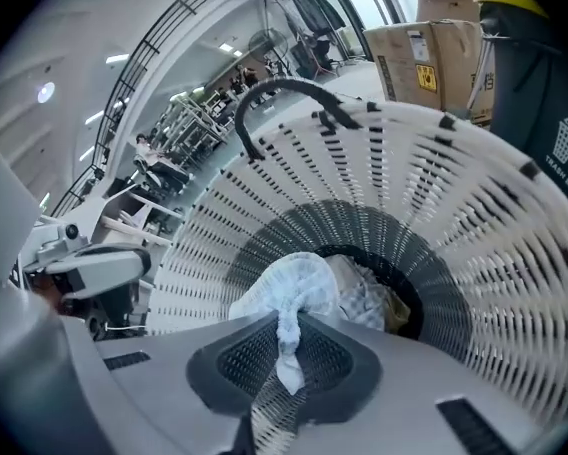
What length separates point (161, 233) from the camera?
1.94 meters

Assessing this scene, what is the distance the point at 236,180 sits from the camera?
0.732 ft

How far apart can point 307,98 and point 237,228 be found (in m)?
2.02

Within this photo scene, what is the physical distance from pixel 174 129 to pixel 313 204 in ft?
17.12

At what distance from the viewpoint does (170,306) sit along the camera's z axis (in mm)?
221

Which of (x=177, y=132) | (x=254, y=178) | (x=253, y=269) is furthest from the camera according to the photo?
(x=177, y=132)

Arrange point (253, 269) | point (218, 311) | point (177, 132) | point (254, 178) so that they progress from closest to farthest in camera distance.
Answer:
point (254, 178)
point (218, 311)
point (253, 269)
point (177, 132)

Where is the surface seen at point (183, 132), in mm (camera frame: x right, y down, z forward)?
(-1933, -1844, 2376)

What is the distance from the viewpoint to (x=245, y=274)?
1.156 feet

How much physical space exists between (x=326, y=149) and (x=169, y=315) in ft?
1.18

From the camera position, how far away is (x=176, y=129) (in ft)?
11.10

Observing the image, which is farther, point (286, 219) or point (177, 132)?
point (177, 132)

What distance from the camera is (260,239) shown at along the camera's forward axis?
336 millimetres

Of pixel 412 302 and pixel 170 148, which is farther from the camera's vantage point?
pixel 170 148

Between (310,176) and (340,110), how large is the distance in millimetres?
111

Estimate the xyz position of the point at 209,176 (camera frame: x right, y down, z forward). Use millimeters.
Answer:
(-1060, -733, 1998)

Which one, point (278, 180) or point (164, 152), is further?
point (164, 152)

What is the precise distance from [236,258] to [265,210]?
0.14 metres

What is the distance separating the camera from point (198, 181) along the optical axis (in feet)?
7.56

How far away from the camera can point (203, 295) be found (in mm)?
281

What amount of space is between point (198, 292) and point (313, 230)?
280mm

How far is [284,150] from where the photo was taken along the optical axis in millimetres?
176

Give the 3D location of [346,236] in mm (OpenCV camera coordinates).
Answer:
(132, 18, 302)
